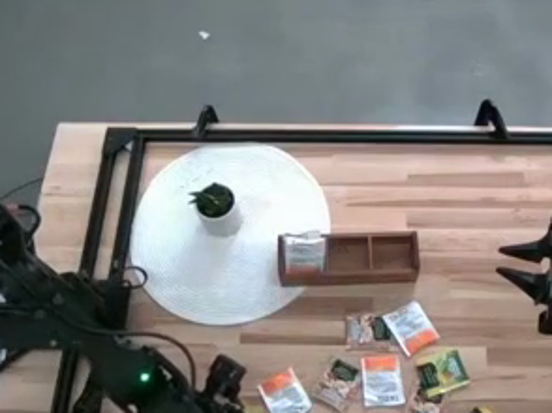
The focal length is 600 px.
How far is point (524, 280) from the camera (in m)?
0.880
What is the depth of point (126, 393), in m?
0.751
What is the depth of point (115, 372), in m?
0.740
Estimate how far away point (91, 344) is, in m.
0.715
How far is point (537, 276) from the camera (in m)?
0.864
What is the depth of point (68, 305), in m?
0.687
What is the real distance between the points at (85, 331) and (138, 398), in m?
0.117
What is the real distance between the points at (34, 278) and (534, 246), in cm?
66.9
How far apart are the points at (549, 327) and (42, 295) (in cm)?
65.6
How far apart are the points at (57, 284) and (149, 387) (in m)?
0.183
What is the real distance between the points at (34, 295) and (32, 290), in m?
0.007
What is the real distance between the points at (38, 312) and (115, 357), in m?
0.112
